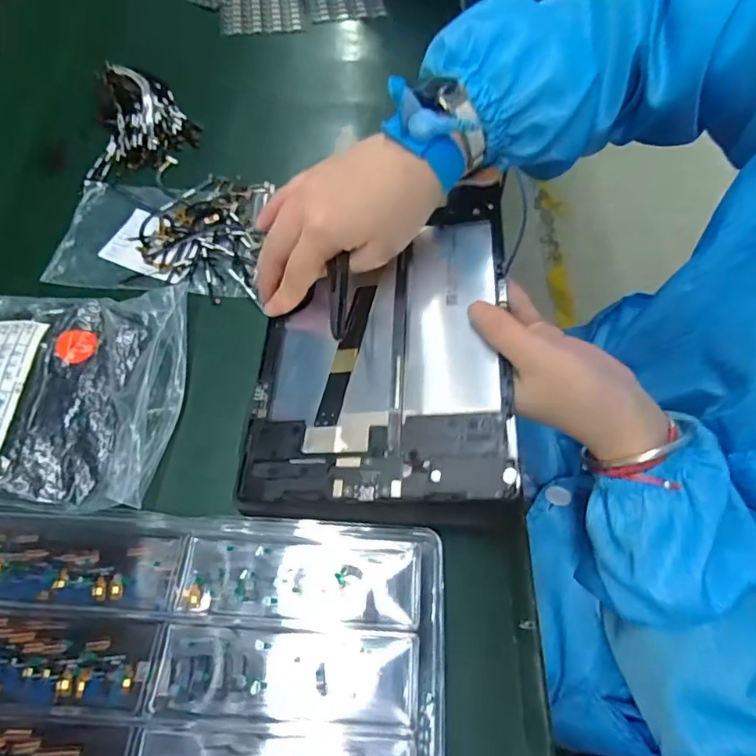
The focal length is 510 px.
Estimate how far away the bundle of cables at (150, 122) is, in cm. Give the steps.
Endpoints: (108, 62), (108, 180)
Actual span ~ 10.0 cm
Span in pixels = 180 - 62 = 118 px
Distance from the camera = focal length * actual span / span in pixels = 510 * 10.0 / 118 = 43.2 cm
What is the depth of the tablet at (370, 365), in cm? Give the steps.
Endpoints: (461, 185), (461, 503)
Actual span ~ 19.4 cm
Span in pixels = 503 - 185 = 318 px
Distance from the camera = focal length * actual span / span in pixels = 510 * 19.4 / 318 = 31.1 cm
